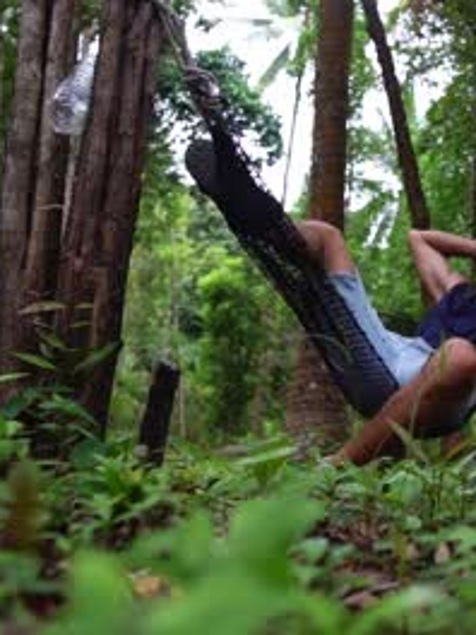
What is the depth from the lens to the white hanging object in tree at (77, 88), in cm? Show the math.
Edge pixels: (89, 44), (76, 136)
Physical size across the view ≈ 27.2 cm
Size in pixels = sqrt((89 - 76)^2 + (136 - 44)^2) = 93 px
Focal length ≈ 1120 px
Distance from the camera = focal length * physical size / size in pixels = 1120 * 27.2 / 93 = 327.6 cm
